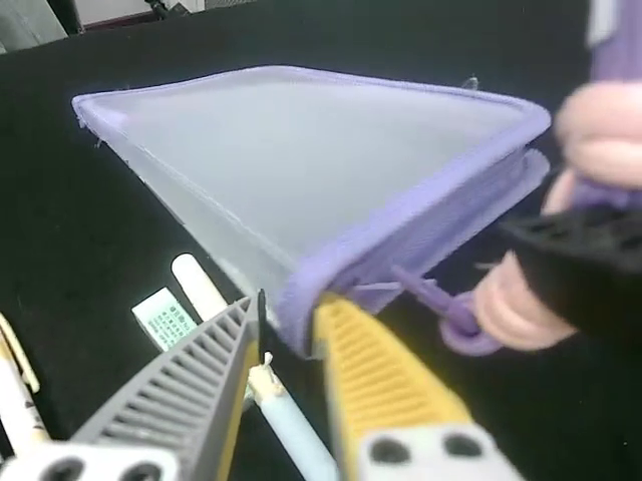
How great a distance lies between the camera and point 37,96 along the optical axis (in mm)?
294

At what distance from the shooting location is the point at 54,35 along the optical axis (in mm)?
473

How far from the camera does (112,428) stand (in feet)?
0.26

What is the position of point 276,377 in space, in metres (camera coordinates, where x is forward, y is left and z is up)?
(0.191, 0.014, -0.060)

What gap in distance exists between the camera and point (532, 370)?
206 mm

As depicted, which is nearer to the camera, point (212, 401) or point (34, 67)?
point (212, 401)

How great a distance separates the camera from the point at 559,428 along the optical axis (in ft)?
0.62

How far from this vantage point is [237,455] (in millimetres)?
177

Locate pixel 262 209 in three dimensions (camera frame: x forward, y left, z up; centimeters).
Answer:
(20.1, 2.1, 1.1)

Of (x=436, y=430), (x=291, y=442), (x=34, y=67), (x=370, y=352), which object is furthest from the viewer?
(x=34, y=67)

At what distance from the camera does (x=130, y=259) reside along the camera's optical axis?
22.6 centimetres

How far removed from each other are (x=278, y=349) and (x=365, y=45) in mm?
269

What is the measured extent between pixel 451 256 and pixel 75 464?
0.676ft

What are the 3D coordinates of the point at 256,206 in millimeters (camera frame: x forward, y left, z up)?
(203, 24, 12)

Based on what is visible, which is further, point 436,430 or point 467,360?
point 467,360

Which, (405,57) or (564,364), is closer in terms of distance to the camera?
(564,364)

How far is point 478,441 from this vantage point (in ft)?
0.25

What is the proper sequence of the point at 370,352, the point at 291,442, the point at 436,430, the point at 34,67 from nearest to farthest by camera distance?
the point at 436,430 < the point at 370,352 < the point at 291,442 < the point at 34,67

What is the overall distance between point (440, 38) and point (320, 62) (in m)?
0.11

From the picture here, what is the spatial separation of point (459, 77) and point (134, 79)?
0.24m

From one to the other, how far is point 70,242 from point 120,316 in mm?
53

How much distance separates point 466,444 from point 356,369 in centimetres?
2.9

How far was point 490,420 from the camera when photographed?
190 mm
